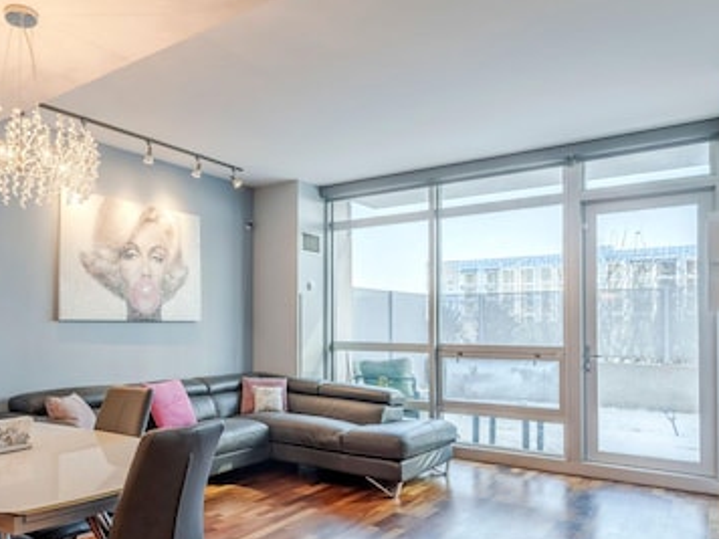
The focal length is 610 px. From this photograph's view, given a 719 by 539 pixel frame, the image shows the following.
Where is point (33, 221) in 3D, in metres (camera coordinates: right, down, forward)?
(-2.51, -0.38, 4.35)

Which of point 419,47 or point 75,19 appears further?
point 419,47

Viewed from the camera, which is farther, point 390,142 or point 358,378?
point 358,378

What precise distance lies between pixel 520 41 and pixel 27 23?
2.49 meters

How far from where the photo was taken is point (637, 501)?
15.4 ft

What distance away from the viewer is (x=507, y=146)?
5.63m

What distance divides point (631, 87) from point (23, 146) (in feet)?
12.3

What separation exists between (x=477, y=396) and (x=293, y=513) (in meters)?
2.50

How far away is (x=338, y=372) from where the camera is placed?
6.74m

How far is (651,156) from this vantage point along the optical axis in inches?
215

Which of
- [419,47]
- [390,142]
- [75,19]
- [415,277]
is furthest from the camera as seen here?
[415,277]

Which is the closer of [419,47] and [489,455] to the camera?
[419,47]

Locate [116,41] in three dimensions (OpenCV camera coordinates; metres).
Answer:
(-1.09, -1.02, 2.64)

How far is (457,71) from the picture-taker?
391 centimetres

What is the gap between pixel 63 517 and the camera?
168cm

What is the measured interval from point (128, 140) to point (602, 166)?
3996mm

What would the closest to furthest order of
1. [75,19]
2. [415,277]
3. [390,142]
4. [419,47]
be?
1. [75,19]
2. [419,47]
3. [390,142]
4. [415,277]

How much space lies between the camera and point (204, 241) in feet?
19.9

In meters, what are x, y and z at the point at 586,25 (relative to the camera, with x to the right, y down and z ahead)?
(1.11, -1.22, 3.45)

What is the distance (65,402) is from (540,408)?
401 cm

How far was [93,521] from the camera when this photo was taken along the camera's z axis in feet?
7.38

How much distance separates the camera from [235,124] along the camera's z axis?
15.2 feet

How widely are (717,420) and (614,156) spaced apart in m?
2.22
